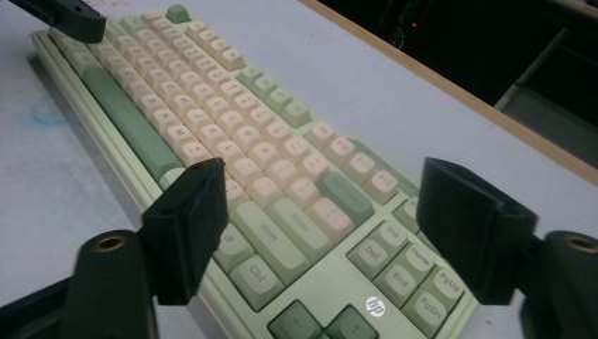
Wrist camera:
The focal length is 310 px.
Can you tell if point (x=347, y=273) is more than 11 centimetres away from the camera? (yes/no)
Yes.
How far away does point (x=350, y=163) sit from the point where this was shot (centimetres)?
20.7 centimetres.
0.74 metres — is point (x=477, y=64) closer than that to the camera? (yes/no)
No.
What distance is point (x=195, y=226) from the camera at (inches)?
2.8 inches.
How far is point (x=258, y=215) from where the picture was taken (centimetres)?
16.9 centimetres.
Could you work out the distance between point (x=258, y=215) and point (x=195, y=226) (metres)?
0.098 metres.
